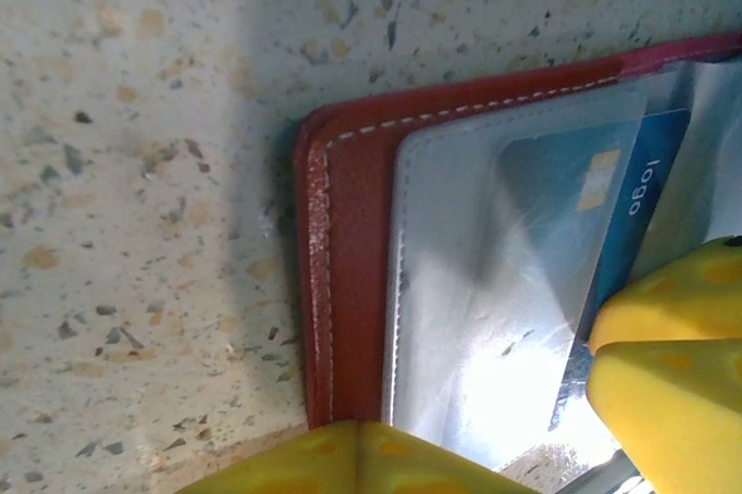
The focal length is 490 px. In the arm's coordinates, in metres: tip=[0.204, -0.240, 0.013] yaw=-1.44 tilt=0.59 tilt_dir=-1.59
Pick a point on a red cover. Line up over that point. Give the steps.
Red cover: pixel (348, 140)
Spot straight below the gripper: (344, 433)
Error right in the image ≈ 0.000 m
Error up in the image ≈ 0.060 m
Image right, in the arm's axes = (cos(yaw), sin(yaw)) = (cos(-1.44), sin(-1.44)) = (0.130, -0.991)
Image up, in the arm's axes = (-sin(yaw), cos(yaw)) = (0.991, 0.130)
Move = error right × image right + error up × image up = 0.000 × (0.130, -0.991) + 0.060 × (0.991, 0.130) = (0.059, 0.008) m
Target = tip + move = (0.204, -0.240) + (0.059, 0.008) = (0.263, -0.232) m
Distance to move = √(0.059² + 0.008²) = 0.060 m
Lined up before the move (within 0.02 m)? 0.060 ≥ 0.02, so no
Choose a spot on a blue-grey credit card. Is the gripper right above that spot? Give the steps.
Blue-grey credit card: pixel (662, 130)
Spot straight below the gripper: (344, 433)
Error right in the image ≈ 0.071 m
Error up in the image ≈ 0.049 m
Image right, in the arm's axes = (cos(yaw), sin(yaw)) = (cos(-1.44), sin(-1.44)) = (0.130, -0.991)
Image up, in the arm's axes = (-sin(yaw), cos(yaw)) = (0.991, 0.130)
Move = error right × image right + error up × image up = 0.071 × (0.130, -0.991) + 0.049 × (0.991, 0.130) = (0.058, -0.064) m
Target = tip + move = (0.204, -0.240) + (0.058, -0.064) = (0.262, -0.304) m
Distance to move = √(0.058² + (-0.064)²) = 0.086 m
Lined up (within 0.02 m)? 0.086 ≥ 0.02, so no
